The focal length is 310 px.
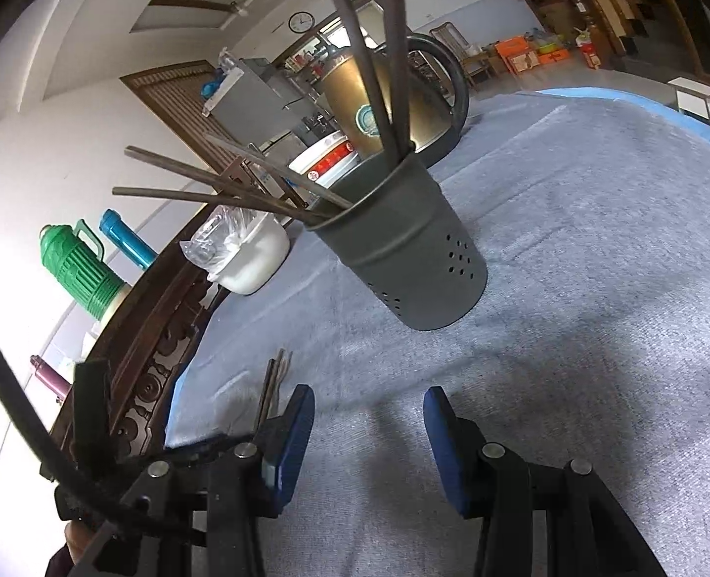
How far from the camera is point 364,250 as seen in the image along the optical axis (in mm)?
156

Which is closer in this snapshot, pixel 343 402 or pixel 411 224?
pixel 411 224

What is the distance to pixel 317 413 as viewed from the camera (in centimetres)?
21.0

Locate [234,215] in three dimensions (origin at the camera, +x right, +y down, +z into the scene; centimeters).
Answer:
(-20.5, -12.6, 48.2)

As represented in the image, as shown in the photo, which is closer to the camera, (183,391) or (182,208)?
(183,391)

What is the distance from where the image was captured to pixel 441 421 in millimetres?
94

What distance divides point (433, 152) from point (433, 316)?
0.291m

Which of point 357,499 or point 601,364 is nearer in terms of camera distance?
point 601,364

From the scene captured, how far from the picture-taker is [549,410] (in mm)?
107

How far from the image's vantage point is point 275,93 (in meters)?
2.346

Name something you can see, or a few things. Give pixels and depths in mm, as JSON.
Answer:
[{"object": "dark grey perforated utensil holder", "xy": [406, 245], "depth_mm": 153}, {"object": "carved wooden rail", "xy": [154, 359], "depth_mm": 513}]

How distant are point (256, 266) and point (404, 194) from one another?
0.413m

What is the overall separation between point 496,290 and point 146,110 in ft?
9.834

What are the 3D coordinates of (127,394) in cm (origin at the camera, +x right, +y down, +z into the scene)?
(-43.8, 19.0, 43.4)

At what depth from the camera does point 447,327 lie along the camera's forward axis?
0.610 ft

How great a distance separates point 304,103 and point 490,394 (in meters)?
3.461

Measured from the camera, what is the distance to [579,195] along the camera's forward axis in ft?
0.570

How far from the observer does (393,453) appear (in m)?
0.147
